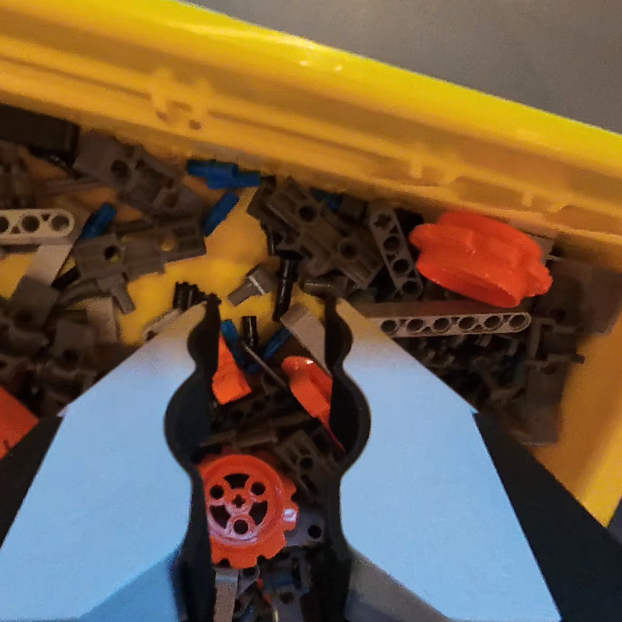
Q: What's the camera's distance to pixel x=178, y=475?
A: The camera is 8.0 cm from pixel x=178, y=475.
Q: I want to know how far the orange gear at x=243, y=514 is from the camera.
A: That's 17.2 cm.
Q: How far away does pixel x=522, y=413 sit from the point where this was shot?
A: I'd estimate 17.9 cm.
